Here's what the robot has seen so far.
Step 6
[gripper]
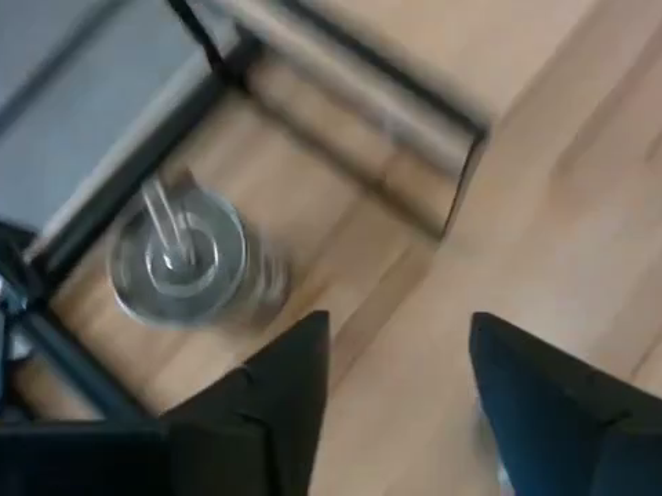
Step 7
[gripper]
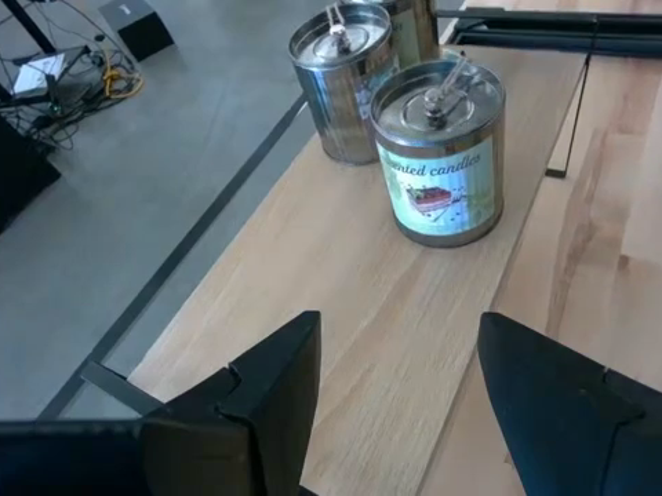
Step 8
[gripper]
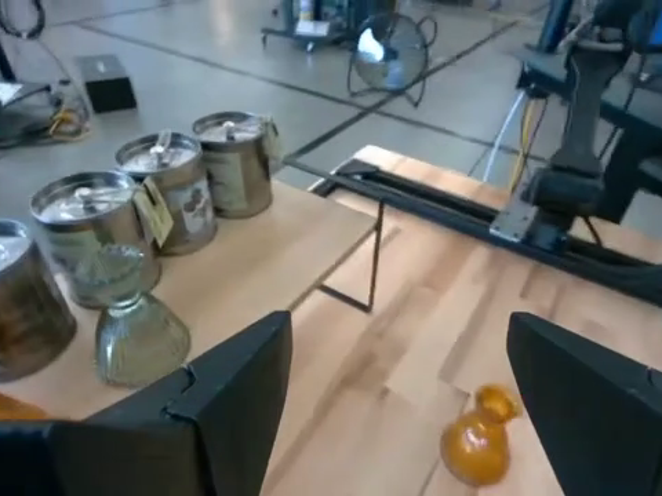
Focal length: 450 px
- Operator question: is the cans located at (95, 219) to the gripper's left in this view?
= Yes.
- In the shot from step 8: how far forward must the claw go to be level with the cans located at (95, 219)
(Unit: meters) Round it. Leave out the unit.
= 0.22
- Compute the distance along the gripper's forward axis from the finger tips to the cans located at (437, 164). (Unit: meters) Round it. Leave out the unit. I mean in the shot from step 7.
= 0.15
